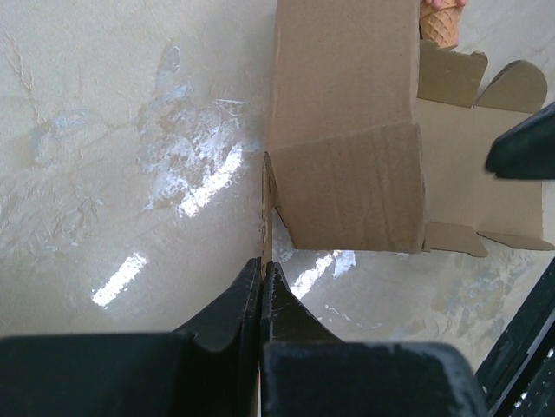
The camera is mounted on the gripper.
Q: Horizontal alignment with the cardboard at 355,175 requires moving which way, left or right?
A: Right.
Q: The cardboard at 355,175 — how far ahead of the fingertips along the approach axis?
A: 12 millimeters.
